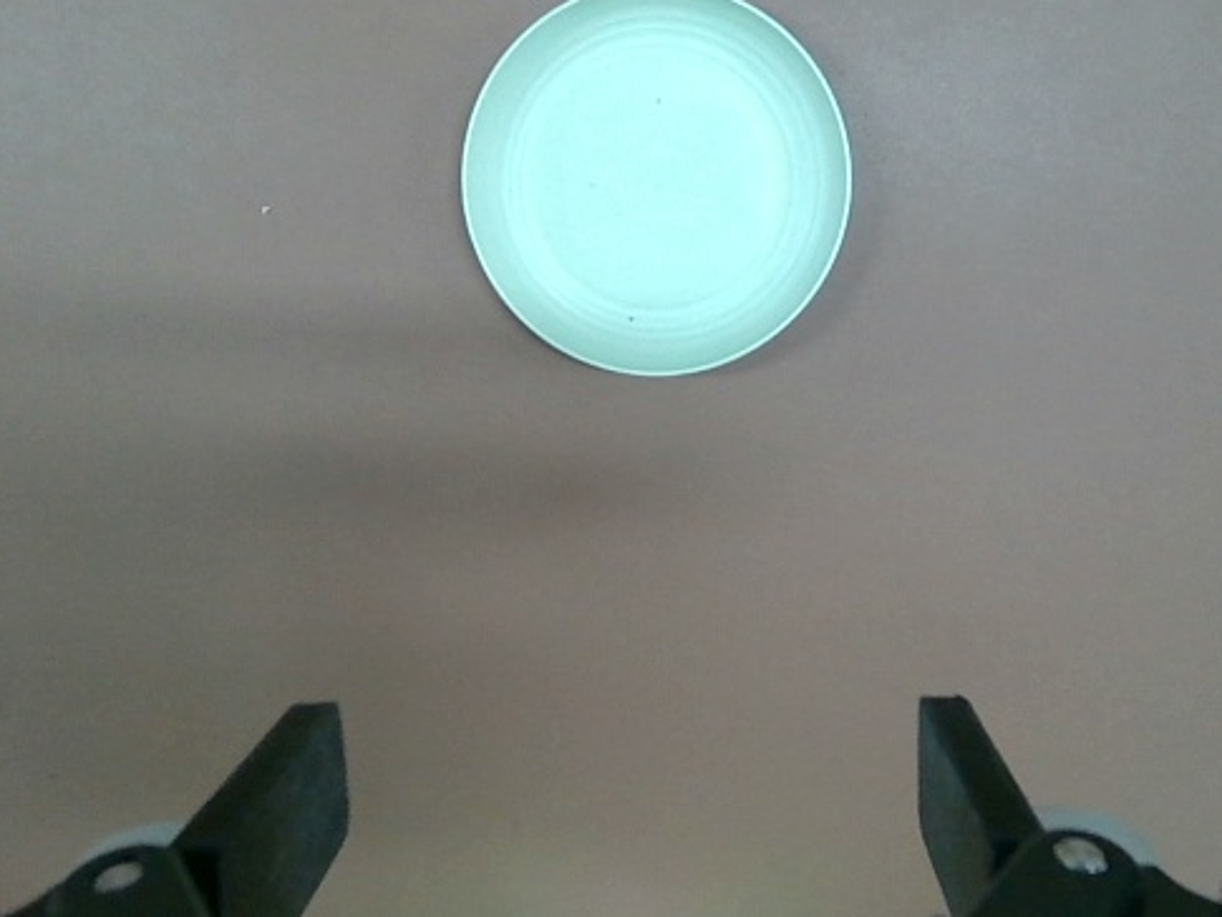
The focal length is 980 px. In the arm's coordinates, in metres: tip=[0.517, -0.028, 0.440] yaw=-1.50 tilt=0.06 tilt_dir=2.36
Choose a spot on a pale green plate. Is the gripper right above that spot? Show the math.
Pale green plate: at (658, 170)
Where the gripper would land: (703, 354)
Gap right in the picture ≈ -0.025 m
Gap up in the picture ≈ 0.108 m
Picture right, in the arm's axes = (cos(yaw), sin(yaw)) = (cos(-1.50), sin(-1.50)) = (0.071, -0.997)
Picture up, in the arm's axes = (-sin(yaw), cos(yaw)) = (0.997, 0.071)
Move = gap right · picture right + gap up · picture up = -0.025 · (0.071, -0.997) + 0.108 · (0.997, 0.071) = (0.106, 0.033) m
New position = tip + move = (0.517, -0.028) + (0.106, 0.033) = (0.623, 0.005) m
Distance to move = √(0.106² + 0.033²) = 0.111 m
Lined up (within 0.02 m)? 0.111 ≥ 0.02, so no
